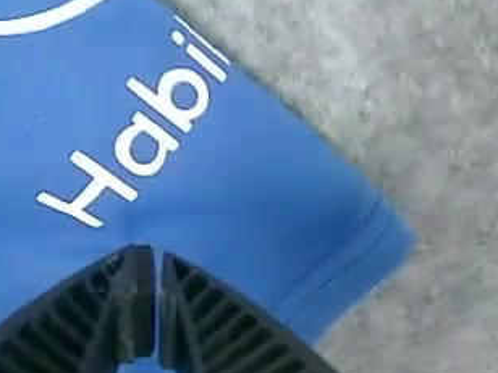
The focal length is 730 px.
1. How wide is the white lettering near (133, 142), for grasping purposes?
15 mm.
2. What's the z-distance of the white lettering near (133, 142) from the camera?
196 mm.
